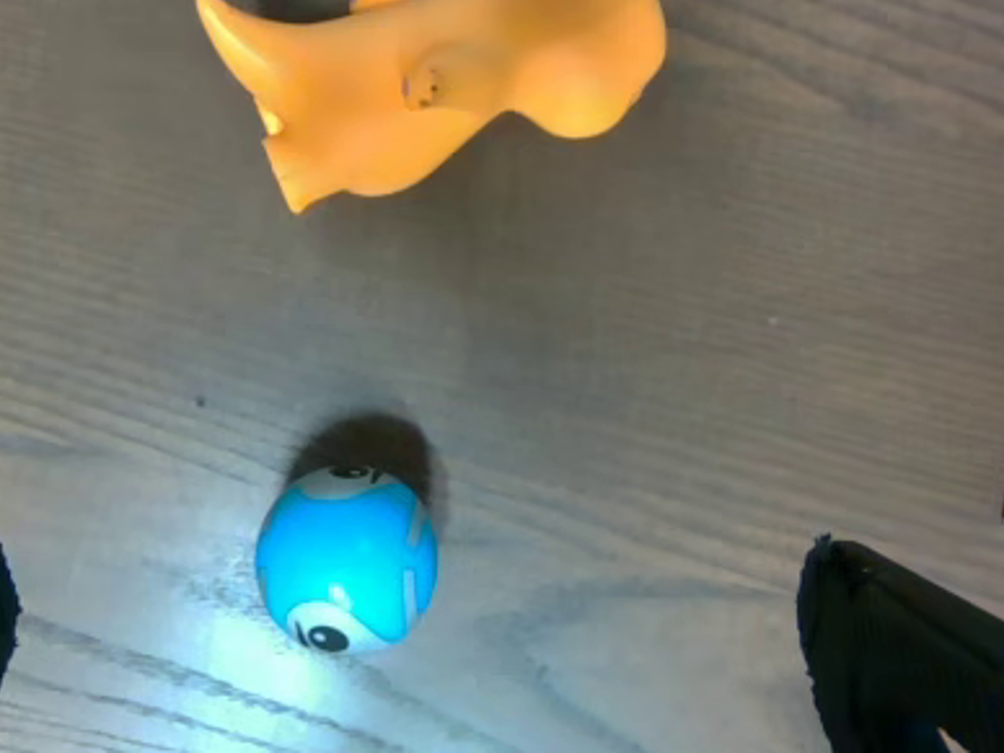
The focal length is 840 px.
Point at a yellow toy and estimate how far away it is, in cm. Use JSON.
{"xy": [531, 40], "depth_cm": 25.7}
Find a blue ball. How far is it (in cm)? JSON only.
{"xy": [348, 536], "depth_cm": 25.2}
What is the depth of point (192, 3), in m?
0.32
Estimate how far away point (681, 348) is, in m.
0.31
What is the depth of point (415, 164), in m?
0.27
